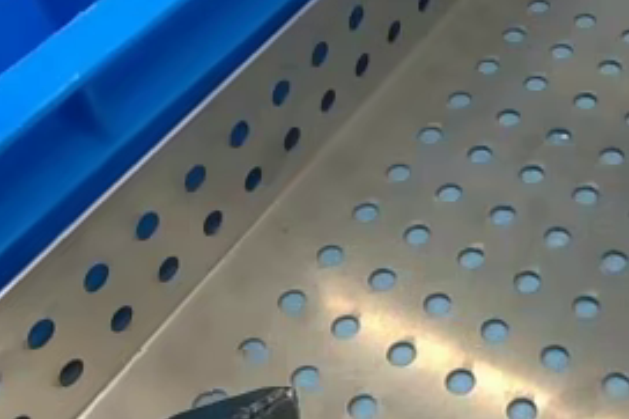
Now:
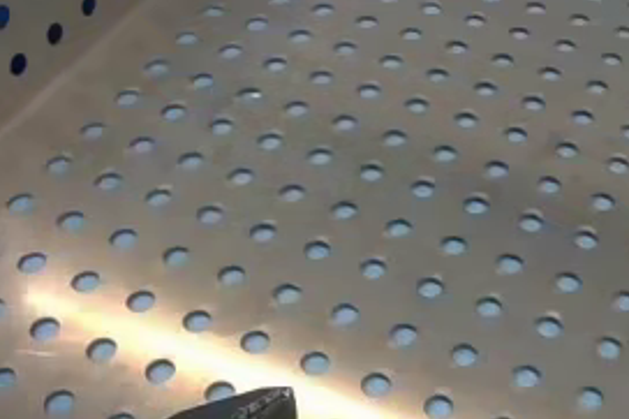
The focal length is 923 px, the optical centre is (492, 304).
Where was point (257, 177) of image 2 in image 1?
[573, 239]
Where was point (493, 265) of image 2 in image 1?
out of view
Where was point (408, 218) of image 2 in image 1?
out of view
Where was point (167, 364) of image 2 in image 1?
out of view
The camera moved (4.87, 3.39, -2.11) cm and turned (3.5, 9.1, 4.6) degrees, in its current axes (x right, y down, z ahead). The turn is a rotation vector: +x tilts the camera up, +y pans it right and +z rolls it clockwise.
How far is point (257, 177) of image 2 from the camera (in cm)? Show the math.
In image 1: (573, 239)
Lens distortion: small
Corrected for the turn = (573, 239) rotated by (-3.5, -9.1, -4.6) degrees = (423, 295)
Parallax in x = 423 - 257 = 166 px
Pixels from centre = 423 - 492 = -69 px
Depth = (focal length * move right - pixels from centre * move ahead) / parallax = (923 * 4.87 - (-69) * (-2.11)) / 166 = (4495.01 - 145.59) / 166 = 4349.42 / 166 = 26.2 cm
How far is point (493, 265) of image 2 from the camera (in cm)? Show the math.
In image 1: out of view, so can't triangulate
Estimated depth: about 24.8 cm
